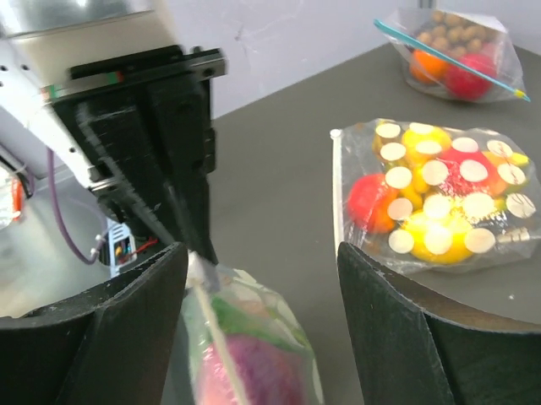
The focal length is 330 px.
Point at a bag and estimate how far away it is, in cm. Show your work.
Position in the image: (431, 197)
Edge pixels: (435, 126), (439, 269)
Apparent size = √((439 - 435)² + (269 - 126)²) = 143 px
Actual size ≈ 18.2 cm
Depth = focal length · actual size / apparent size = 330 · 18.2 / 143 = 42.0 cm
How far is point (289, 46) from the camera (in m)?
0.771
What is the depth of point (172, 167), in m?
0.163
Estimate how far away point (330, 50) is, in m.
0.812
